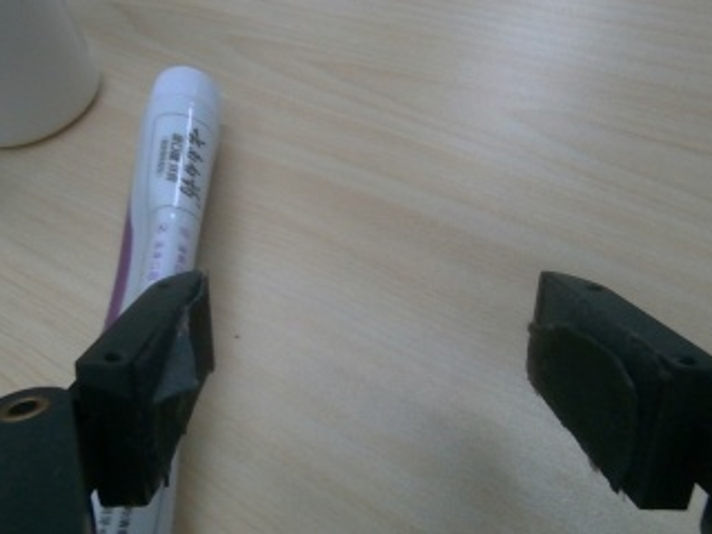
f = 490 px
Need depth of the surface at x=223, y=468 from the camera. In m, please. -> approximately 0.132 m
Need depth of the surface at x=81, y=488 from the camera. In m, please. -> approximately 0.049 m
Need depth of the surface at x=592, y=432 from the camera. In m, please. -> approximately 0.079 m
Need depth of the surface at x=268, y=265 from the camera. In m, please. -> approximately 0.167 m
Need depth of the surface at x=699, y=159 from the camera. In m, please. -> approximately 0.182 m
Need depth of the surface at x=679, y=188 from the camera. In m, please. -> approximately 0.176 m
